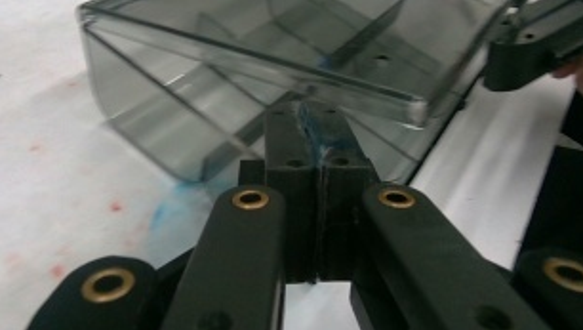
[INFO] the surface at <25, 159> z distance from camera: 0.155 m
[INFO] the surface at <298, 128> z distance from camera: 0.097 m
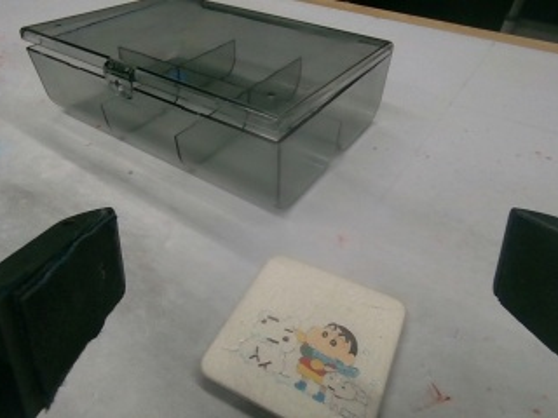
[INFO] the surface at <459, 366> z distance from camera: 0.131 m
[INFO] the surface at <304, 183> z distance from camera: 0.191 m
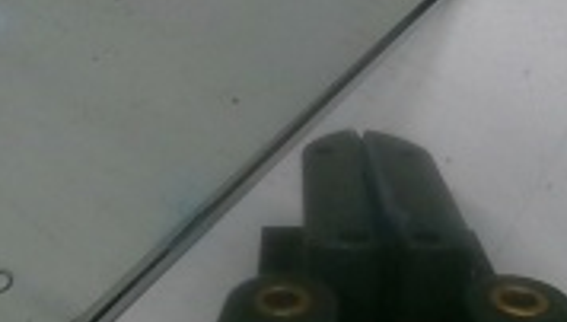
[INFO] the surface at <380, 81> z distance from camera: 0.134 m
[INFO] the surface at <495, 106> z distance from camera: 0.129 m
